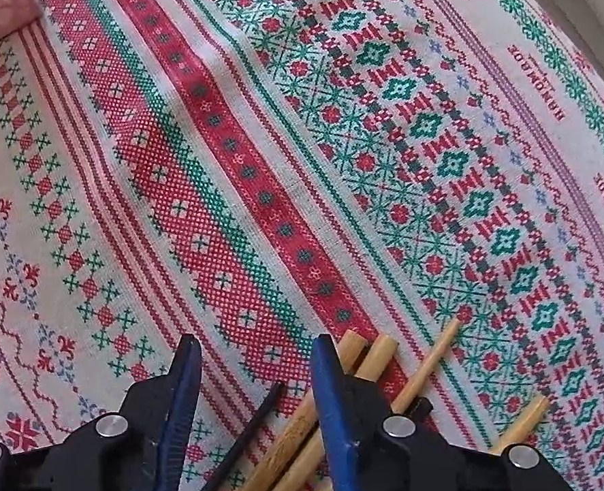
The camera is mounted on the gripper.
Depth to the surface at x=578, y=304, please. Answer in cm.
15.3 centimeters
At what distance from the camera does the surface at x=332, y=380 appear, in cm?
9.7 centimeters
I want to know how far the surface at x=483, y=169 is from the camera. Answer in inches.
6.2 inches
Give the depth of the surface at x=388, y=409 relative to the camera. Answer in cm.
8.9 centimeters
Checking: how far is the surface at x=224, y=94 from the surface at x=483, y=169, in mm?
105 millimeters
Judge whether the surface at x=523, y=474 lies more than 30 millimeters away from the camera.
yes
